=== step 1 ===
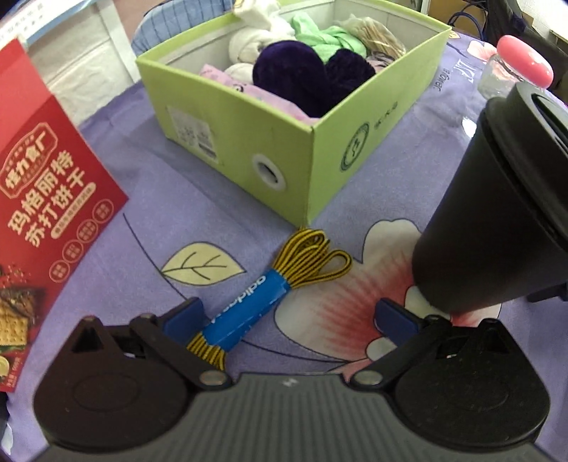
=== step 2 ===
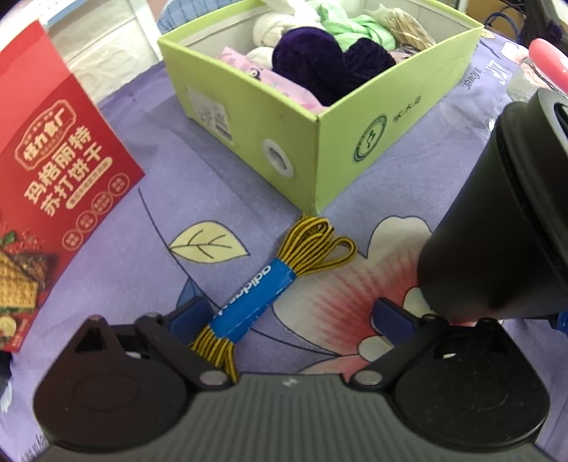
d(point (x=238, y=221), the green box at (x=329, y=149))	77 mm
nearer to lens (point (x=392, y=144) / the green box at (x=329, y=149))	the green box at (x=329, y=149)
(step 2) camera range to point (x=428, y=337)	75 mm
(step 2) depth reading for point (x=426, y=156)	187 mm
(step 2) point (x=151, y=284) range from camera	150 mm
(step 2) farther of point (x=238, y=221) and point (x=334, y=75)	point (x=238, y=221)
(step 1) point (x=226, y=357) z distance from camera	129 mm
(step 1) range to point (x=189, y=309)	117 mm
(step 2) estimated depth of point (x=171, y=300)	145 mm
